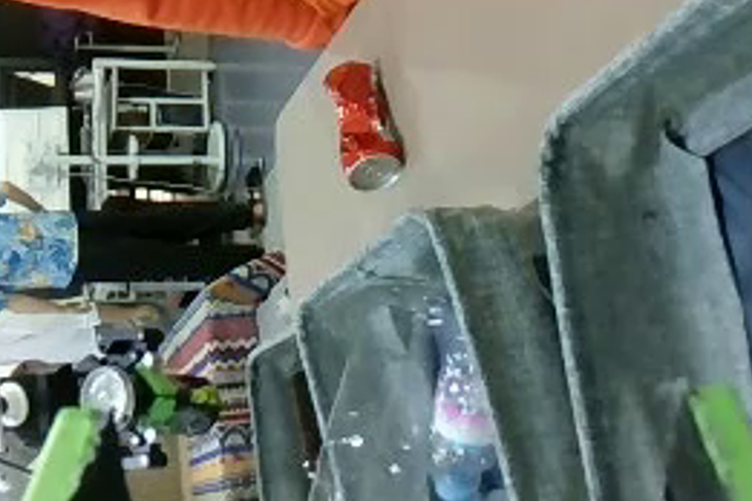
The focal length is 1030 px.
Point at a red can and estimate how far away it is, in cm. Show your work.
Pixel: (367, 131)
Edge pixels: (353, 61), (378, 188)
Apparent span = sqrt((378 - 353)^2 + (188 - 61)^2) = 129 px
True span: about 12.6 cm
Distance = focal length * true span / apparent span = 1030 * 12.6 / 129 = 100.6 cm
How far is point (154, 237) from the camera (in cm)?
432.3
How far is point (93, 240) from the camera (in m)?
4.21
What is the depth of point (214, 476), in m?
2.34
